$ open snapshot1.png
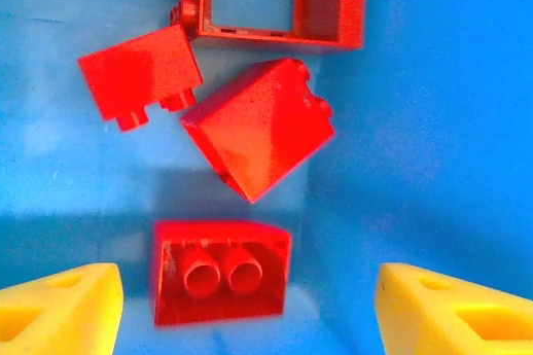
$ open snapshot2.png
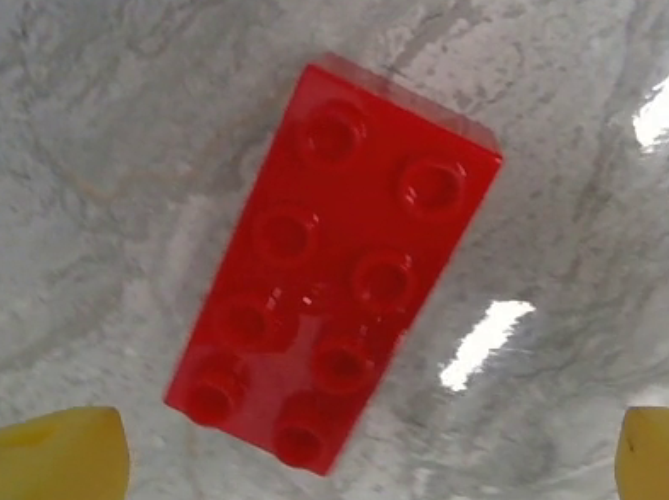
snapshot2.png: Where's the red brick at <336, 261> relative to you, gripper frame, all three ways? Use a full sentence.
I can touch the red brick at <336, 261> with my fingertips by moving 0.5 centimeters to the left, 1.9 centimeters up and 1.8 centimeters forward.
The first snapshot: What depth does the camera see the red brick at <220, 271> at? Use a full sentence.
Looking through the camera, the red brick at <220, 271> is about 14.0 centimeters away.
